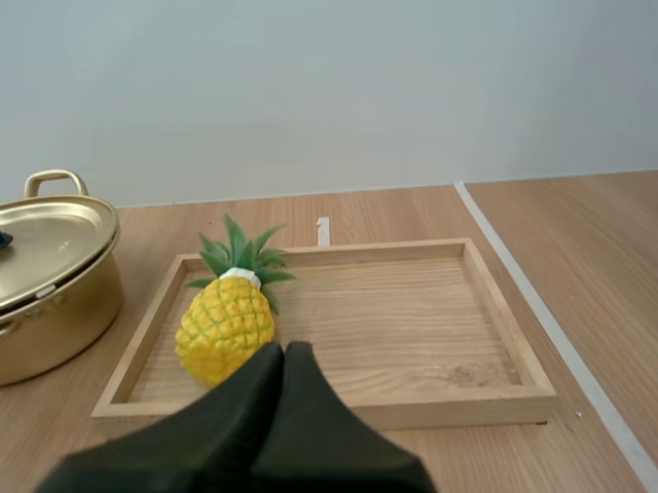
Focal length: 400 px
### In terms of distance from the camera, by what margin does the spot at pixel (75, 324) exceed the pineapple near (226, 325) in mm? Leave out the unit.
56

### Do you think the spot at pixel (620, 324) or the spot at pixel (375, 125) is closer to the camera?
spot at pixel (620, 324)

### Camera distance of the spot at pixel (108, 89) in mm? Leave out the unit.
412

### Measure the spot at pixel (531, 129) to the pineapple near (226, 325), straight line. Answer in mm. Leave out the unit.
400

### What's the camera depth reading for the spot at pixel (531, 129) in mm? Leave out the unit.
444

